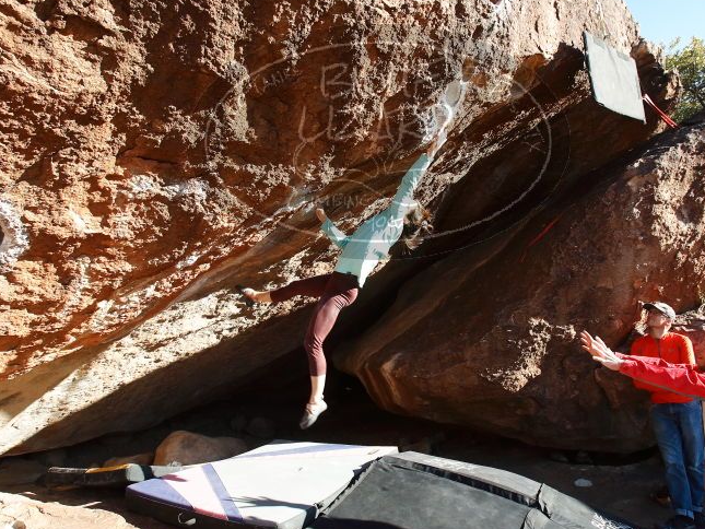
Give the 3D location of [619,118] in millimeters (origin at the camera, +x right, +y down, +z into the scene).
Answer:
(2302, -1259, 5205)

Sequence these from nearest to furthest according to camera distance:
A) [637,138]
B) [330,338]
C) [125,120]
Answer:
[125,120]
[637,138]
[330,338]

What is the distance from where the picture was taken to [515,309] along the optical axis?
4542 millimetres

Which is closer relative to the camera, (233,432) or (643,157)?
(643,157)

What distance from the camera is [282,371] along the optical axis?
21.2ft

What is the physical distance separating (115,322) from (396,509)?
2087 millimetres

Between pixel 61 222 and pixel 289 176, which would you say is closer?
pixel 61 222

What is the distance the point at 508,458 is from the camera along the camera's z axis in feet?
16.0

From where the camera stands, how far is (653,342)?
3.98 meters

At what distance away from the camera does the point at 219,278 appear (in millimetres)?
4283

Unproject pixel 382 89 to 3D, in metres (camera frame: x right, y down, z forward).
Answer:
(0.16, -0.97, 3.38)

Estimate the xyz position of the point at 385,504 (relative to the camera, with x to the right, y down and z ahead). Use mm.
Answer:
(168, 1219, 3138)

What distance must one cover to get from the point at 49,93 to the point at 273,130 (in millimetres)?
1086

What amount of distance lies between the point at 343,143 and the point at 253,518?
2.05 metres

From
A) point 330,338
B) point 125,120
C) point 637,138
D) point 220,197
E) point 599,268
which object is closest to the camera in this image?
point 125,120

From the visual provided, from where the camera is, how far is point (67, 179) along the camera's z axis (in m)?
2.89

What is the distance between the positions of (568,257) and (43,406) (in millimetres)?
3929

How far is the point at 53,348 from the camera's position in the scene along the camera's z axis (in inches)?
149

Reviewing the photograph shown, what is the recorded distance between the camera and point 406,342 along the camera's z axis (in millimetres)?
4911

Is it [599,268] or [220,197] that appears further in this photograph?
[599,268]

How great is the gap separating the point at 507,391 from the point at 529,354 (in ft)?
1.05

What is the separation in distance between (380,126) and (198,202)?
1135mm

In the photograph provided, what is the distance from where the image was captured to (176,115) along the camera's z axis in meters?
2.95
